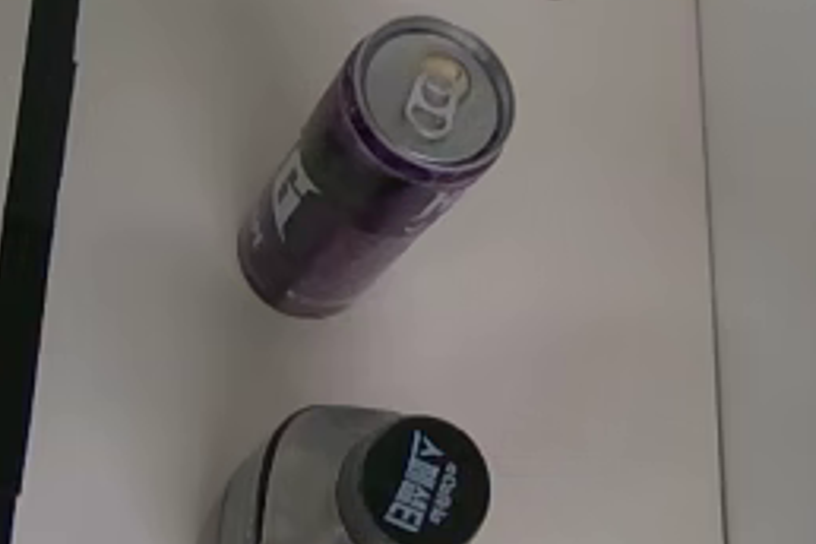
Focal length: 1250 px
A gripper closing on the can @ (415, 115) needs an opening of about 53 mm.
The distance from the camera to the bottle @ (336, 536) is 350 mm.
